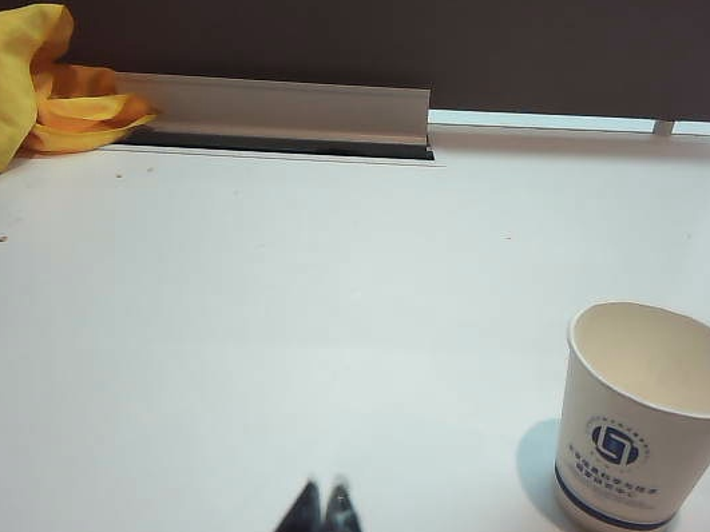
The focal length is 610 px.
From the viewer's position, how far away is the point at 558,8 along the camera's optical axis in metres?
0.690

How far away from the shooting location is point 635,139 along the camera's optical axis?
758 millimetres

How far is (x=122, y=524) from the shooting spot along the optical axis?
263mm

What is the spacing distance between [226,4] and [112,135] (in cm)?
19.4

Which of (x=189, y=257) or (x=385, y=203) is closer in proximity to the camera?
(x=189, y=257)

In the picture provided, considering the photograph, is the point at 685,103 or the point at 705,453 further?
the point at 685,103

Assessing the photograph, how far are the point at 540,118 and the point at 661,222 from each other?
1.027 ft

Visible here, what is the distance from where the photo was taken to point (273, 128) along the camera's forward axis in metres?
0.739

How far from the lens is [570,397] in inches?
9.88

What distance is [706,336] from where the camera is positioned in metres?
0.258

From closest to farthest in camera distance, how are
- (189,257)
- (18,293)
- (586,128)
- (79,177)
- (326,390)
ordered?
(326,390)
(18,293)
(189,257)
(79,177)
(586,128)

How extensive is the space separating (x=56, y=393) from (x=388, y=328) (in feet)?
0.626

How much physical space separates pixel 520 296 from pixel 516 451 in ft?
0.500

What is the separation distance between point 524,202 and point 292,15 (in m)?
0.346

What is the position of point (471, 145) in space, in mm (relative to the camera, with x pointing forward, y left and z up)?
(719, -139, 145)

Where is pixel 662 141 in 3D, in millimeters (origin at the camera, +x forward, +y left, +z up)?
(762, -393, 160)

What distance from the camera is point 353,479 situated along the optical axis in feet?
0.932

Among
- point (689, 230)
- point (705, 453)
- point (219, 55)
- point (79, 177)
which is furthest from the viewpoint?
point (219, 55)

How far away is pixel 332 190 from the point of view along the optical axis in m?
0.585

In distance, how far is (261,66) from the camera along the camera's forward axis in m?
0.729

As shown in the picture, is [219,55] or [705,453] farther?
[219,55]

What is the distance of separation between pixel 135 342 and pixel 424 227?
25.5cm

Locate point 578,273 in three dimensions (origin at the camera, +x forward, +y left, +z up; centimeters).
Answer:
(45.9, -17.1, -0.6)
